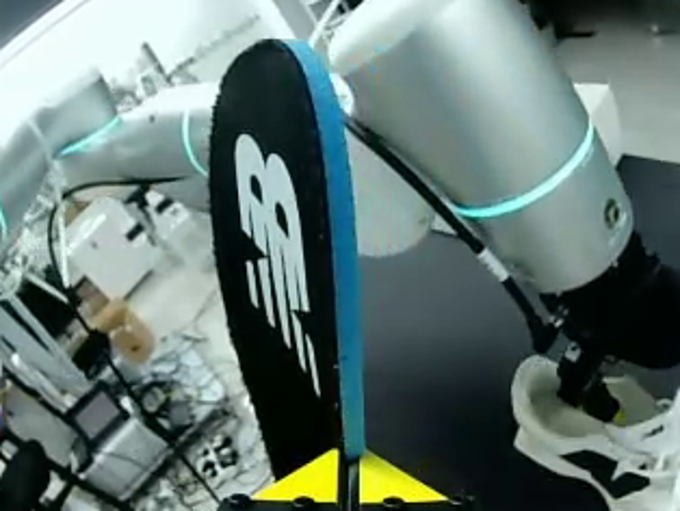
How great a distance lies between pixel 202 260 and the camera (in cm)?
325.9

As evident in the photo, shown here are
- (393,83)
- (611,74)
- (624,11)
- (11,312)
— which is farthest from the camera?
(624,11)

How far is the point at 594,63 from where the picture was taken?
2699mm

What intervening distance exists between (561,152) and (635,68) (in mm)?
3140

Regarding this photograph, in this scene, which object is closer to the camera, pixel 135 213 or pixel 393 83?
pixel 393 83

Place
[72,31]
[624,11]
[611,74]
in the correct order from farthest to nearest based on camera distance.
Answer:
[72,31]
[624,11]
[611,74]

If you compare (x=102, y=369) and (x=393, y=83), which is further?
(x=102, y=369)

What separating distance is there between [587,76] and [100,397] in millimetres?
3351

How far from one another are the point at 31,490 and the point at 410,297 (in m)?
2.021

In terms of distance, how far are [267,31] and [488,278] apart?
187.26 inches

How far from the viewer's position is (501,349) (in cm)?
57.1

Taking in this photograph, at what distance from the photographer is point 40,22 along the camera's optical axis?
130.44 inches

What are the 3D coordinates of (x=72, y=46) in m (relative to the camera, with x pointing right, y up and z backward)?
(-2.607, 2.089, -3.606)

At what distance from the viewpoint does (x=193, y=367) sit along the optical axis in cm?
218.3

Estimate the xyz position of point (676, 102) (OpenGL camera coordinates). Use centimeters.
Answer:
(187.1, 90.3, -196.7)

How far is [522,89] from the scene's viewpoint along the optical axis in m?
0.187

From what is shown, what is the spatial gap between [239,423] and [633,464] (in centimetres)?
173.3

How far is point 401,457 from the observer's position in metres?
0.528

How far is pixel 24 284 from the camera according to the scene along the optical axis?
3.570m

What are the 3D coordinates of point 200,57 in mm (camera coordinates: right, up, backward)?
(-1301, 1864, -3874)

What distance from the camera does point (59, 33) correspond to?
349.6 cm

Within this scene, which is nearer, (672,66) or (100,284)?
(672,66)

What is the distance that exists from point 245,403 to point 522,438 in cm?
161.8
